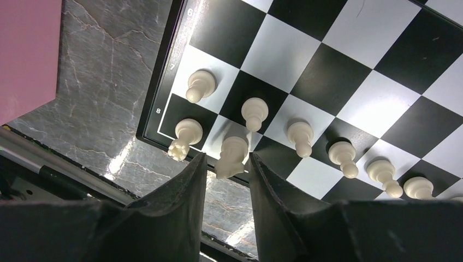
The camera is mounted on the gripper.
Would you need to subtract from the board near (349, 64)'s x-coordinate to reach the centre's x?
Yes.
A person stands in front of the camera, facing it. Which of their hands, left or right, is nearer to the board near (349, 64)?
Left.
